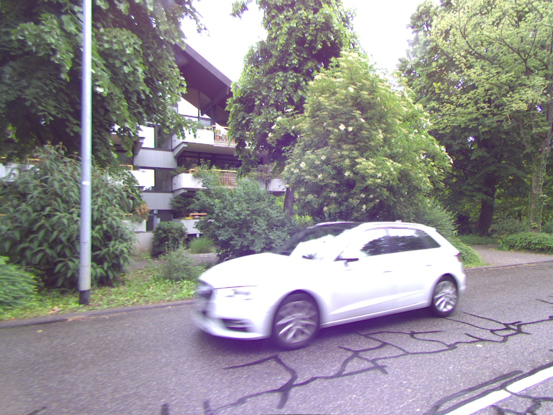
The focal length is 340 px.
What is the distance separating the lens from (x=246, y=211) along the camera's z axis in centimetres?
923

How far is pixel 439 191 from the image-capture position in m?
28.7

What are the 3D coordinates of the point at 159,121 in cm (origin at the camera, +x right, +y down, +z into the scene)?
(-416, -295, 1252)

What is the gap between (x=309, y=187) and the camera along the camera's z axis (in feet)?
30.0

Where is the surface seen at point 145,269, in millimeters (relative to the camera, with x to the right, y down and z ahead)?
(-3281, 1496, 8806)

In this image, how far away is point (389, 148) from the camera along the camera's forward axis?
28.2 ft

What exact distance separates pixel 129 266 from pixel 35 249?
2.74 metres

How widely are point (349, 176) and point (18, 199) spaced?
23.0 feet

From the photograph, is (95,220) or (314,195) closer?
(95,220)

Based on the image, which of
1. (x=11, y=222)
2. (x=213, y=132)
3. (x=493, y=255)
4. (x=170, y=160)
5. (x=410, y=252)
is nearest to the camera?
(x=410, y=252)

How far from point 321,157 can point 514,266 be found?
689cm

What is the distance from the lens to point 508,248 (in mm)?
15147

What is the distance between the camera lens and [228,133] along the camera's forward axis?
1443 centimetres

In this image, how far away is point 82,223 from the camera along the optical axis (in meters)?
6.08

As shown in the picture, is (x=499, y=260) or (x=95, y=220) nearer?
(x=95, y=220)

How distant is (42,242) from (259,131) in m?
8.75

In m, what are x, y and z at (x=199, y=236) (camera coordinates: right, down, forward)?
(-4.25, 1.57, 19.35)

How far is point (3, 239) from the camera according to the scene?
6.27 meters

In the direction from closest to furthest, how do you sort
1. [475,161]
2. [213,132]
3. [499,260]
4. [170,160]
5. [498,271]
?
[498,271]
[499,260]
[475,161]
[213,132]
[170,160]

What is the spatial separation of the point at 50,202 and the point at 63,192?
12.1 inches

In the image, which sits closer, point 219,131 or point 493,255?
point 493,255

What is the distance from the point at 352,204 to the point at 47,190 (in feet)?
21.2

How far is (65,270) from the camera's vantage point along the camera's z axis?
6456 mm
